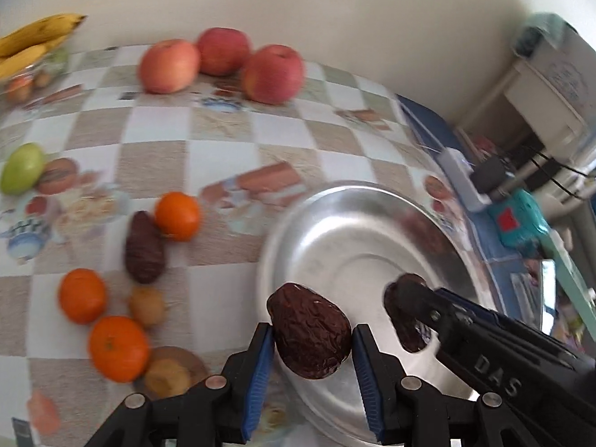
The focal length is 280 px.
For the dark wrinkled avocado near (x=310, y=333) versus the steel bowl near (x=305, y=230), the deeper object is the steel bowl.
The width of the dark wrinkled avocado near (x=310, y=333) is 0.043 meters.
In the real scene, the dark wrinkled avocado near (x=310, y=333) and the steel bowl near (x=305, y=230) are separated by 0.129 meters, point to point.
